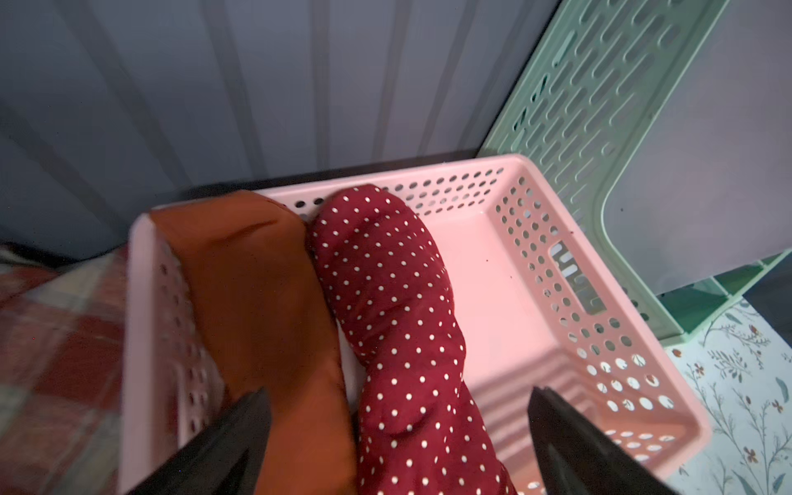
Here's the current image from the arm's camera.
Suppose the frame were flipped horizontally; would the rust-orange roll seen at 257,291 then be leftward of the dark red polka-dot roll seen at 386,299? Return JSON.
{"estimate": "no"}
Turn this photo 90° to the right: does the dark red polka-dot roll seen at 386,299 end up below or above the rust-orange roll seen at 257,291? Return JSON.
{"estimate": "below"}
